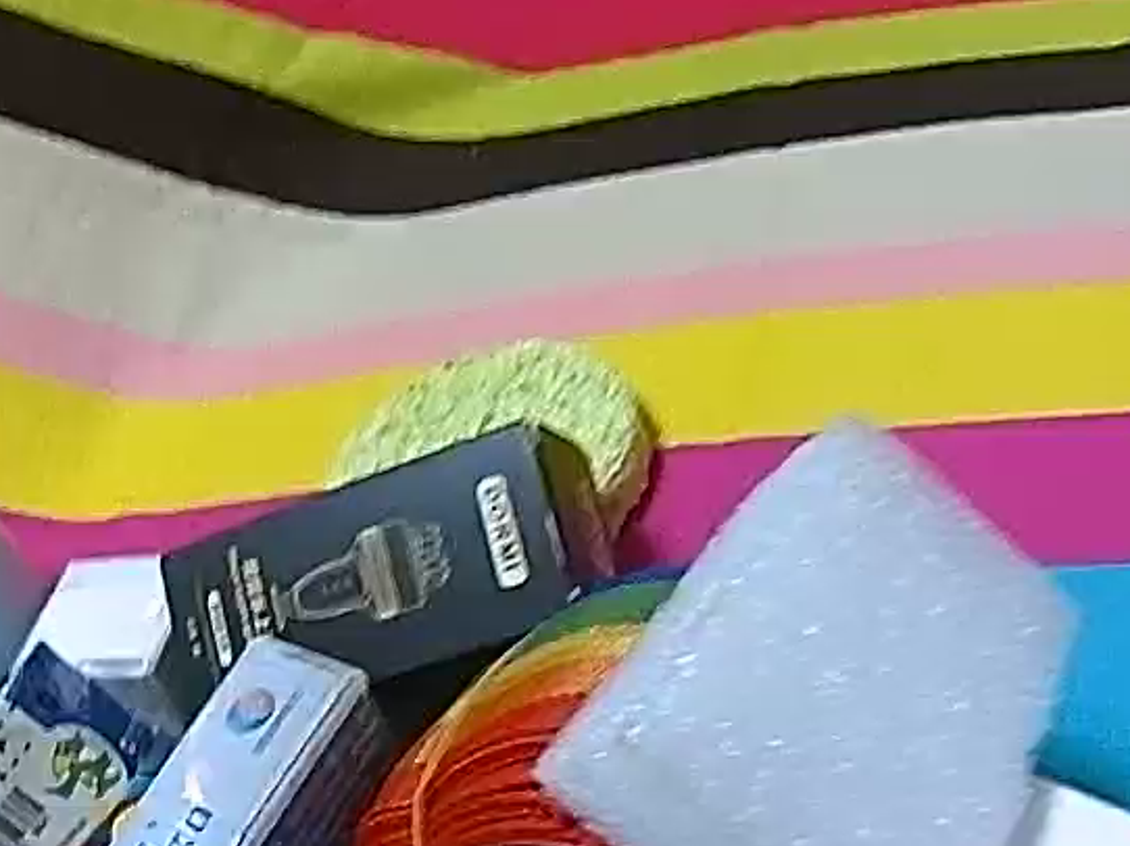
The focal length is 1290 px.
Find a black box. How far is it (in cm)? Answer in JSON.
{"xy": [405, 571], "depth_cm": 22.6}
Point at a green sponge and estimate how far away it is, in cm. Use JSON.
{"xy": [534, 384], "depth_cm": 29.8}
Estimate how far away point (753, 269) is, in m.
0.326
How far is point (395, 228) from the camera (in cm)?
39.7
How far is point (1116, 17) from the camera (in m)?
0.363
